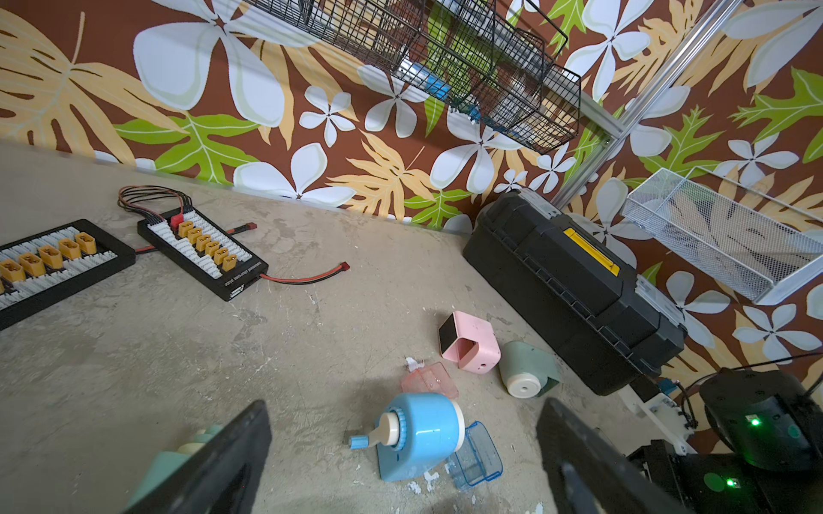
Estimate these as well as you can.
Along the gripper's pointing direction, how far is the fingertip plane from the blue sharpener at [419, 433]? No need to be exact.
4 in
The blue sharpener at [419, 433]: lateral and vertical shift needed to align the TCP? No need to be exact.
right by 0 in / down by 7 in
